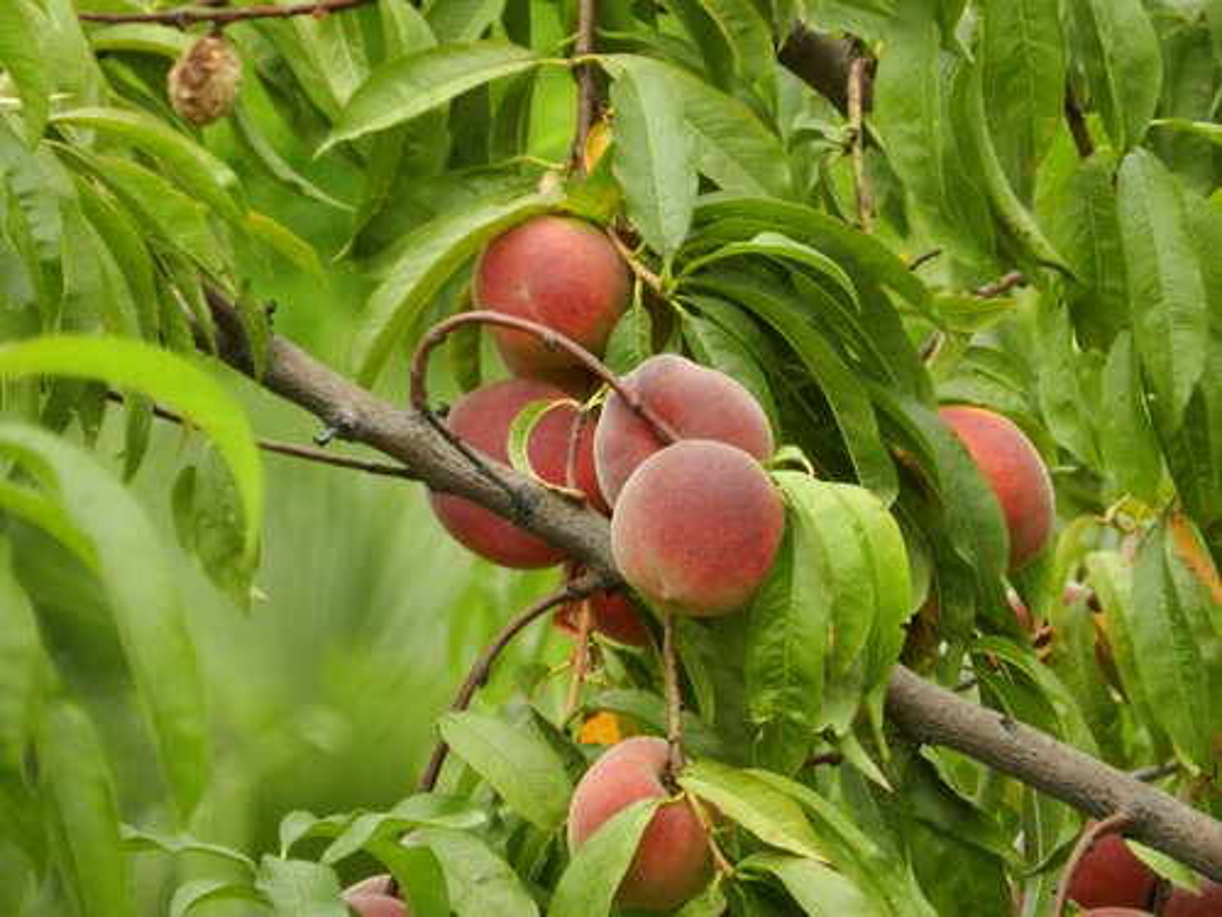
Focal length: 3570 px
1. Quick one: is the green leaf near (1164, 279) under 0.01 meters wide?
no
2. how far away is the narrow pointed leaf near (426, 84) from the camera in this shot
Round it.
1.4 meters
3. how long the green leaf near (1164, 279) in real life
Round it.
0.1 meters
